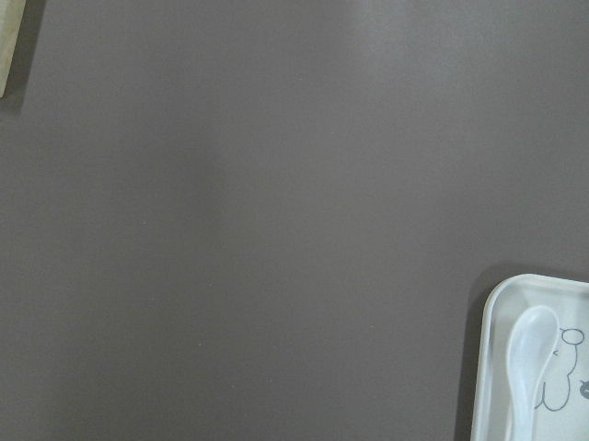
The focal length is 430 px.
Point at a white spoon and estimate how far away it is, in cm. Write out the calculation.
Location: (535, 333)
Edge pixels: (511, 421), (541, 306)
Size in pixels = sqrt((541 - 511)^2 + (421 - 306)^2) = 119 px
Actual size ≈ 8.4 cm
Depth = focal length * actual size / size in pixels = 430 * 8.4 / 119 = 30.4 cm
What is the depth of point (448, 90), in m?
0.334
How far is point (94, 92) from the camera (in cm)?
29.7
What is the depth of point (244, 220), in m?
0.303
